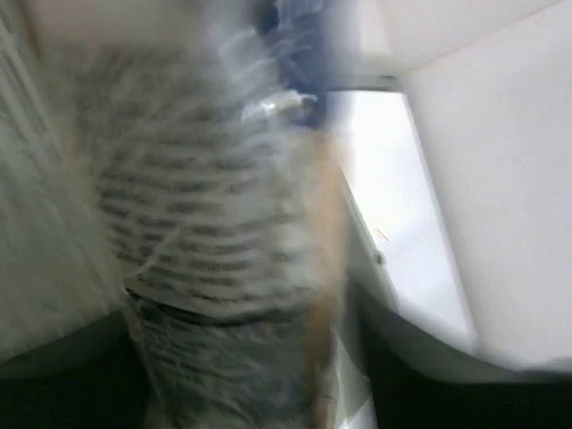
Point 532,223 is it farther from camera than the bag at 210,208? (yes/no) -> Yes.
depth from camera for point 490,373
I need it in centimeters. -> The camera is 3.4cm from point 490,373.
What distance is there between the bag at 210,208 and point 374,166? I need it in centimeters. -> I'd say 70.1cm.
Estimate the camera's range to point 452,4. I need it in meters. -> That's 0.607m.
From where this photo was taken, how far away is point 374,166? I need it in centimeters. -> Somewhere near 75.2cm.
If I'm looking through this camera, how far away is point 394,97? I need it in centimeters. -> 86.0cm.
